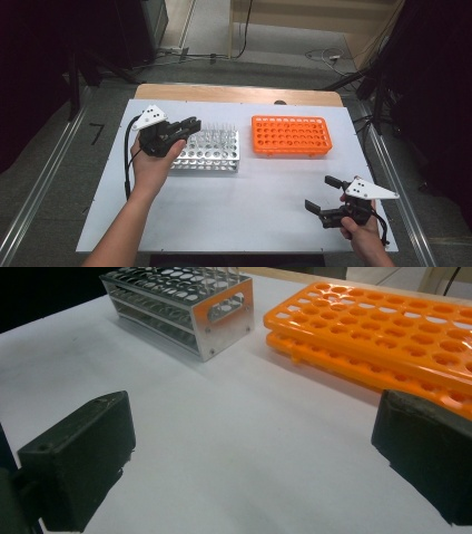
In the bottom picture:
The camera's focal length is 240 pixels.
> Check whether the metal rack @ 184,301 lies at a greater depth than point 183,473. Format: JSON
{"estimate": true}
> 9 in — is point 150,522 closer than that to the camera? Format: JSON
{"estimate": true}
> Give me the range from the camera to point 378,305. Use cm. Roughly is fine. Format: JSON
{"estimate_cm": 27}
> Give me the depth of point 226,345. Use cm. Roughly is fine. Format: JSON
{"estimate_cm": 33}
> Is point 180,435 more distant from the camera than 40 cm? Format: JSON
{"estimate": false}
